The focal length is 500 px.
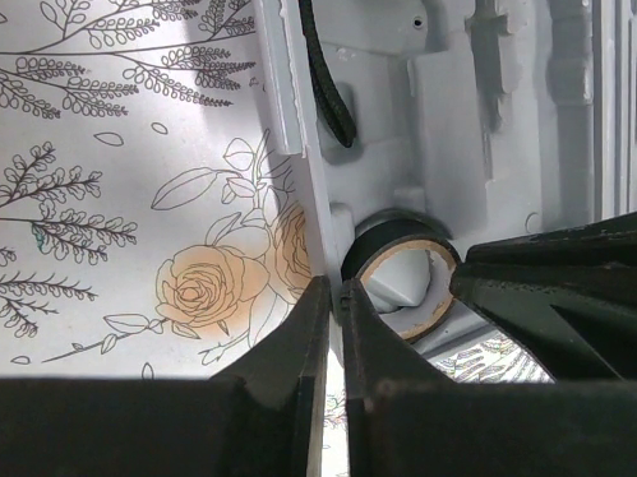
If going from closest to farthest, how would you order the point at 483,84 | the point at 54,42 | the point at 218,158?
the point at 54,42
the point at 218,158
the point at 483,84

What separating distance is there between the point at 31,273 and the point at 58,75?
5.2 centimetres

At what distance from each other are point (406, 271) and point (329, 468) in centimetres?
8.3

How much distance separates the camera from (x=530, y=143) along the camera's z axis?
0.186 m

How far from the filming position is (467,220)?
0.543ft

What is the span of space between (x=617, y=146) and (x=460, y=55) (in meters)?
0.086

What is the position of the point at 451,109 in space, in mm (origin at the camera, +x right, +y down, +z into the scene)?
(42, -41, 154)

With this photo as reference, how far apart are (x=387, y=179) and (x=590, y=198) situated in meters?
0.097

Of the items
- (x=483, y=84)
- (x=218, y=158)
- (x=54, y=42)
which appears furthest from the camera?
(x=483, y=84)

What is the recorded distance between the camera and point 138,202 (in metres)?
0.141

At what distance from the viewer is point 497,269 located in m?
0.136

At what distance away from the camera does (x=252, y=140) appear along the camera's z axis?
0.150m

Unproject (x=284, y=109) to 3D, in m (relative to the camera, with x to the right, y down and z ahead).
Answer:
(-0.009, -0.033, 0.127)

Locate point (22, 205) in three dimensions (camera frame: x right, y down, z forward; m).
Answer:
(-0.075, -0.008, 0.129)

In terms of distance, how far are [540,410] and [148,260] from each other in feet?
0.424

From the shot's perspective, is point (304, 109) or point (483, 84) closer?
point (304, 109)

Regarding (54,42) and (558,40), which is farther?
(558,40)

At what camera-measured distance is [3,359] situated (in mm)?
135

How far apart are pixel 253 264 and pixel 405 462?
12.9cm

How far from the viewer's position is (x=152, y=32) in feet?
0.436

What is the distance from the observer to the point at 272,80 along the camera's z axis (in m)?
0.125

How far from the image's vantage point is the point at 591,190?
194 mm

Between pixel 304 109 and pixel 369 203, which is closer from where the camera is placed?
pixel 304 109
